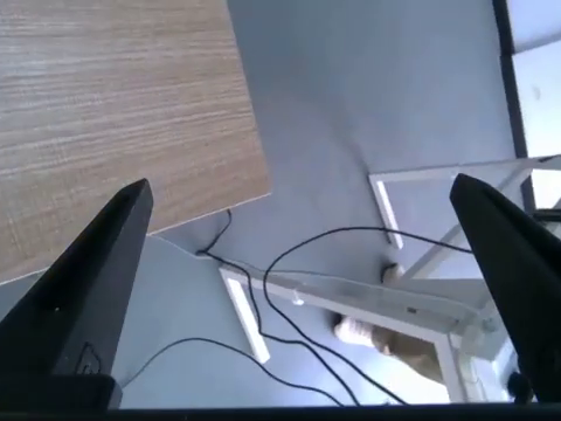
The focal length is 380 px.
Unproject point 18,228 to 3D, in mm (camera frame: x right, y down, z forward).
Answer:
(-165, 11, 234)

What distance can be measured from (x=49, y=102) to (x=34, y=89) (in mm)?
11

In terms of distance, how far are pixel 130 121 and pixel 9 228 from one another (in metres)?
0.106

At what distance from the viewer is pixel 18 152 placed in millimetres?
233

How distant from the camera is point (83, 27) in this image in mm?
255

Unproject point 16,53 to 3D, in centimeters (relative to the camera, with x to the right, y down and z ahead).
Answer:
(-16.5, -9.9, 23.2)

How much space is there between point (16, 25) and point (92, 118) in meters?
0.069

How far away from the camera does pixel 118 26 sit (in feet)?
0.880

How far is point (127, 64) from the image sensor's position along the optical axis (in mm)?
273

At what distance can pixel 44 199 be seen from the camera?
243 millimetres

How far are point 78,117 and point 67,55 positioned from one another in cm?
4.1

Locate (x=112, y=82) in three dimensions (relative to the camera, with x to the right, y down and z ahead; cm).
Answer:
(-12.0, -9.1, 26.7)

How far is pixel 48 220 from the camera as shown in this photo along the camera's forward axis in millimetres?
244

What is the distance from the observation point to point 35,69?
239 mm

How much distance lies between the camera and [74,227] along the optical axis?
0.254 m

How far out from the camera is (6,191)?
23.0 cm
